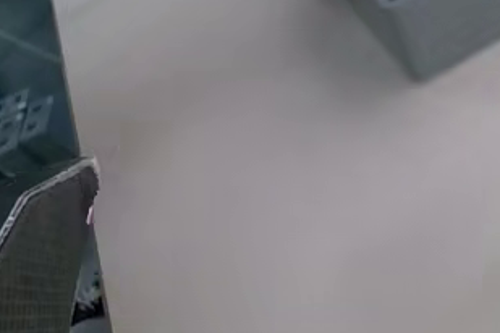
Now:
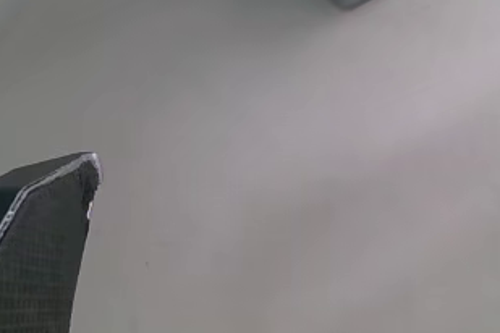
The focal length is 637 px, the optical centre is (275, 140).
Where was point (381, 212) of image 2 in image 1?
[455, 258]
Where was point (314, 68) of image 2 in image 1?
[399, 131]
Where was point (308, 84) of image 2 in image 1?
[393, 145]
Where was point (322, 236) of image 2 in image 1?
[403, 280]
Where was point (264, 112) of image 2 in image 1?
[354, 171]
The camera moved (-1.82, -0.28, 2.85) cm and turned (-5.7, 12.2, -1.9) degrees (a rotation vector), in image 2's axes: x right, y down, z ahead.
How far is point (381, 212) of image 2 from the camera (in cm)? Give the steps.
In image 1: (455, 258)
Lens distortion: small
Corrected for the turn = (455, 258) rotated by (5.7, -12.2, 1.9) degrees = (311, 194)
Shift in x = 311 - 381 = -70 px
Pixels from centre = 311 - 275 = 36 px
Depth = (focal length × move right - pixels from centre × move ahead) / shift = (637 × (-1.82) - 36 × 2.85) / (-70) = (-1159.34 - 102.6) / (-70) = -1261.94 / (-70) = 18.0 cm
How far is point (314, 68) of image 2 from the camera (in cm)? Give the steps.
In image 1: (399, 131)
Lens distortion: small
Corrected for the turn = (399, 131) rotated by (5.7, -12.2, 1.9) degrees = (263, 70)
Shift in x = 263 - 314 = -51 px
Pixels from centre = 263 - 275 = -12 px
Depth = (focal length × move right - pixels from centre × move ahead) / shift = (637 × (-1.82) - (-12) × 2.85) / (-51) = (-1159.34 - (-34.2)) / (-51) = -1125.14 / (-51) = 22.1 cm
